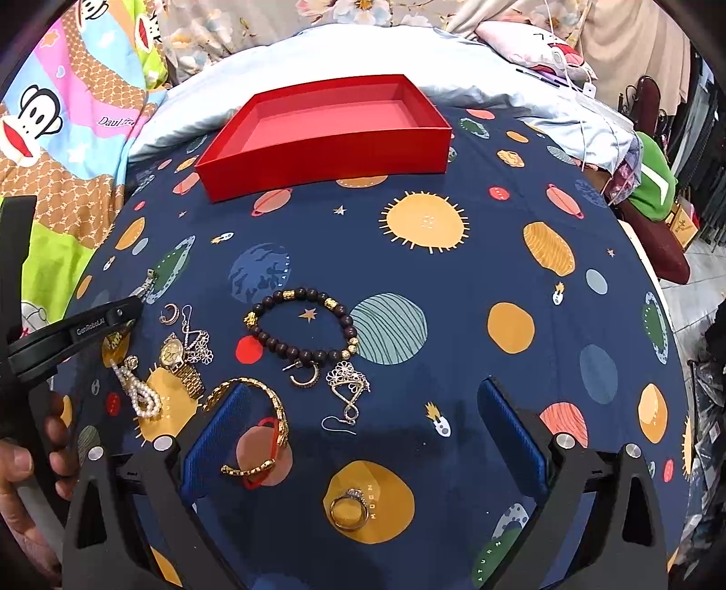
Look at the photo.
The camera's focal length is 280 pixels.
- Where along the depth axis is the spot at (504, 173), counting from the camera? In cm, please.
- 24.7 cm.
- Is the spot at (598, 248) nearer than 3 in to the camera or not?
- No.
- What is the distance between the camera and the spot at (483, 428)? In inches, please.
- 5.2 in.
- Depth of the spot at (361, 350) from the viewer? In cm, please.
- 16.3 cm.
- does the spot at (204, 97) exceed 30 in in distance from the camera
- No.
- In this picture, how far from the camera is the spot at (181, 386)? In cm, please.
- 15.5 cm.
